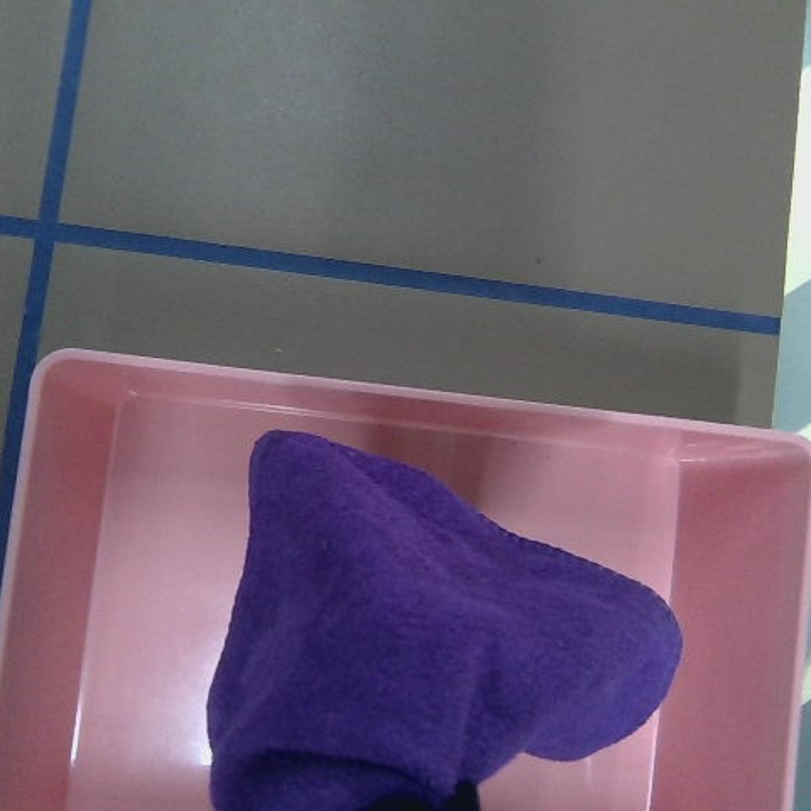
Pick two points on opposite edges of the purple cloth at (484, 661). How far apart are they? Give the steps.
Physical size ≈ 11.9 cm
Edge pixels: (233, 616), (667, 694)
Apparent size = √((667 − 233)² + (694 − 616)²) = 441 px
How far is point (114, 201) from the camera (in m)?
0.413
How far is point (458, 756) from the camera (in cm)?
15.2
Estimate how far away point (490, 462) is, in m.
0.416
